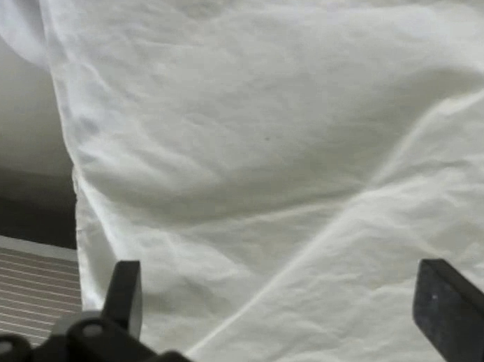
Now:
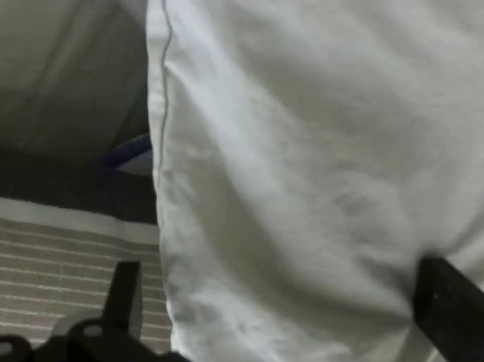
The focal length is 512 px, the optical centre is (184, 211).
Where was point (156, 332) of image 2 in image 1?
hidden
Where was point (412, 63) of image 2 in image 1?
[169, 173]
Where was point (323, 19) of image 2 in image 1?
[119, 157]
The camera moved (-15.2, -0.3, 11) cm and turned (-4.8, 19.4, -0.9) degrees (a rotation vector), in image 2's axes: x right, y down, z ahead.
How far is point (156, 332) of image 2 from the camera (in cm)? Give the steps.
In image 1: hidden, so can't triangulate
Depth by eye ≈ 21.4 cm
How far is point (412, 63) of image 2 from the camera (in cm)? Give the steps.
In image 1: (169, 173)
Lens distortion: small
Corrected for the turn = (169, 173) rotated by (4.8, -19.4, 0.9) degrees = (-14, 123)
Shift in x = -14 − 412 = -426 px
Pixels from centre = -14 − 184 = -198 px
Depth = (focal length × move right − pixels from centre × move ahead) / shift = (512 × (-15.2) − (-198) × 11) / (-426) = (-7782.4 − (-2178)) / (-426) = -5604.4 / (-426) = 13.2 cm
